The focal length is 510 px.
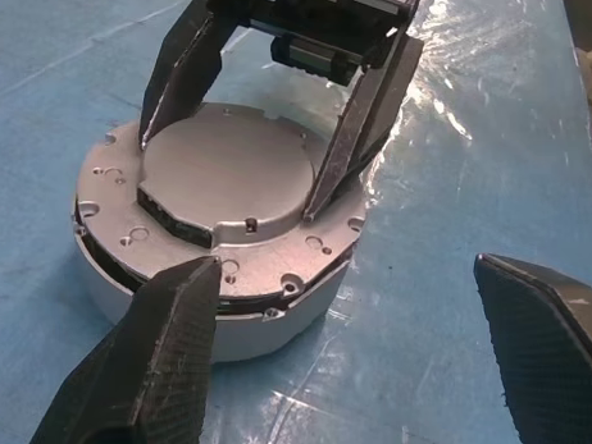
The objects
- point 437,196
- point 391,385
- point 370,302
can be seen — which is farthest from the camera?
point 437,196

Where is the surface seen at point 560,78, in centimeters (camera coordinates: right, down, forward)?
(20.4, -11.1, 38.8)

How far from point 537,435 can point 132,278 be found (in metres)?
0.107

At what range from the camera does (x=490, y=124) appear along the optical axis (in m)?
0.315

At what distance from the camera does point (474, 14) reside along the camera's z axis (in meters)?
0.448

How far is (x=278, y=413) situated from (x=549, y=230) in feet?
0.561

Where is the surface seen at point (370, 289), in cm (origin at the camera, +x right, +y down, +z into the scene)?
(3.0, 2.7, 19.9)

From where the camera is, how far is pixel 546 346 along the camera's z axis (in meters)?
0.076

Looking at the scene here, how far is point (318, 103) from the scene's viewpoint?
294mm

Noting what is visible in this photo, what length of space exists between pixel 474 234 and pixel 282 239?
119 mm

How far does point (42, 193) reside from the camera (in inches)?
7.86

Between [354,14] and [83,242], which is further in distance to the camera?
[354,14]

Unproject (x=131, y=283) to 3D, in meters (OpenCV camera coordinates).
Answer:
(-0.047, 0.018, 0.144)

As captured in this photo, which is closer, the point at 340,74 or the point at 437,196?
the point at 340,74

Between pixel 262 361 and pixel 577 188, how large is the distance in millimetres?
219

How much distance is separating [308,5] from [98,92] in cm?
12.5

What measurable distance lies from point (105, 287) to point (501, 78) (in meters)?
0.324

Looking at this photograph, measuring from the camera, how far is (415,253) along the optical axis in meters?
0.218

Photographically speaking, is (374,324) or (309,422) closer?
(309,422)

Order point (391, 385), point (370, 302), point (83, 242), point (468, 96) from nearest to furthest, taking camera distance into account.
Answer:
point (83, 242)
point (391, 385)
point (370, 302)
point (468, 96)

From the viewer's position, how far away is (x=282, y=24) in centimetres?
19.1

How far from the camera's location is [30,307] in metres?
0.164

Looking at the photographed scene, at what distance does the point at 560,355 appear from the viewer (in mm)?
72
